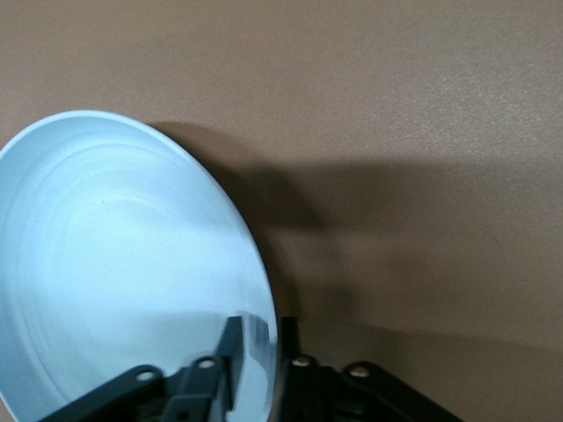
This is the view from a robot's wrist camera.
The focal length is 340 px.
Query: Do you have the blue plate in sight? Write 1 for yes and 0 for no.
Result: 1
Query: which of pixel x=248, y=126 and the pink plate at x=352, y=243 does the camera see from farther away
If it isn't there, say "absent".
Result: absent
